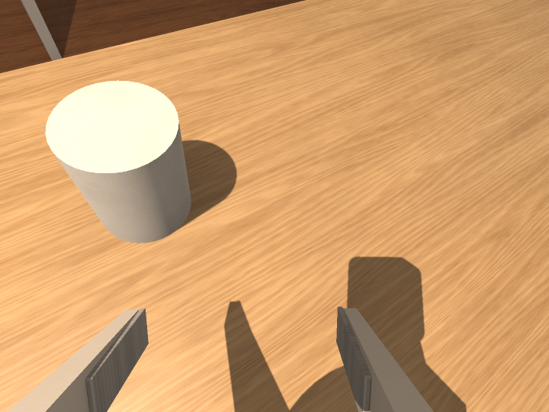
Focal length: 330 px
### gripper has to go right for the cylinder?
no

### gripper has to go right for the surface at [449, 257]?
yes

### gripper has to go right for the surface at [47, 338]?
no

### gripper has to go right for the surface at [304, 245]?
yes

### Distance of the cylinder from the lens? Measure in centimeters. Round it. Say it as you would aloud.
fourteen centimetres

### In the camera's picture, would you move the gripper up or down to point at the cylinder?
up

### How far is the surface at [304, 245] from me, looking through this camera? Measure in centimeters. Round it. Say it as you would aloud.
twenty-one centimetres

